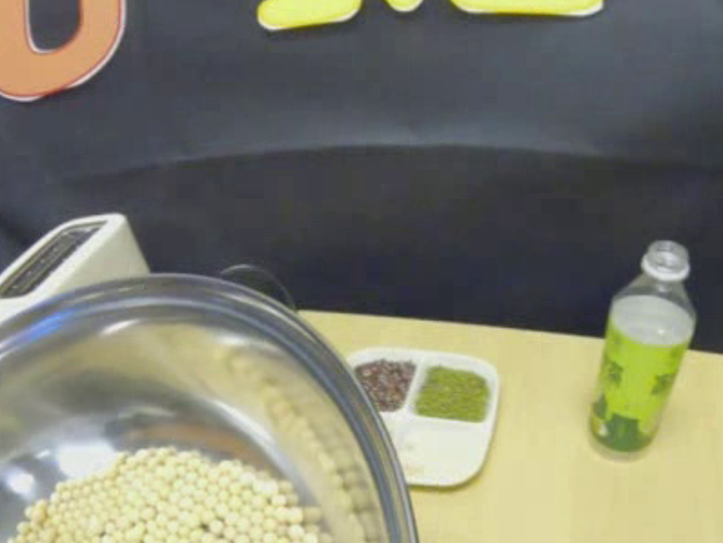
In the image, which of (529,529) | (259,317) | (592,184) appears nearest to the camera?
(259,317)

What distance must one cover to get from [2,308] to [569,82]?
61.4 centimetres

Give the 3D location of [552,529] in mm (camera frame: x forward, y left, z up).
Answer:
(389, -145, -220)

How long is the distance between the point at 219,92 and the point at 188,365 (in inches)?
21.29

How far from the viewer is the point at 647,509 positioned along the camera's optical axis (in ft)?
1.266

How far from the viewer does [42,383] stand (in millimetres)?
242

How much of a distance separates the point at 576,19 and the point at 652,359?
396 mm

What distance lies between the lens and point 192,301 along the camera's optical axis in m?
0.220

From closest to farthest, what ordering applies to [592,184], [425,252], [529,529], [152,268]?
[529,529] → [592,184] → [425,252] → [152,268]

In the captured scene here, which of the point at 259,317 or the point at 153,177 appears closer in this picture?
the point at 259,317

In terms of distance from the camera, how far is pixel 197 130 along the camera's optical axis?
2.321 feet

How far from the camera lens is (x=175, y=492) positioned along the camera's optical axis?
0.230 meters

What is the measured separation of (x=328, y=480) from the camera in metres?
0.186

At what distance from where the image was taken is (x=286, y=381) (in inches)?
7.86

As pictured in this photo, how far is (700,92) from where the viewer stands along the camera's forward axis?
1.659 feet

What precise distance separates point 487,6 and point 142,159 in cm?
47.1

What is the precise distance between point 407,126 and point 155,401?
48.6 centimetres

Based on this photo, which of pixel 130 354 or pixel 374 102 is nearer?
pixel 130 354

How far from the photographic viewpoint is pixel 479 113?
606 mm

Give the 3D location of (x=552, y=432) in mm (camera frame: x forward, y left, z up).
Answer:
(478, -169, -158)

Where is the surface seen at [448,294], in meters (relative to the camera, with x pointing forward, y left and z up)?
(0.745, -0.111, -0.032)

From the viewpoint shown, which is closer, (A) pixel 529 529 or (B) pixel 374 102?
(A) pixel 529 529

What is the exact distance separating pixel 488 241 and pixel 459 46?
26.5 centimetres
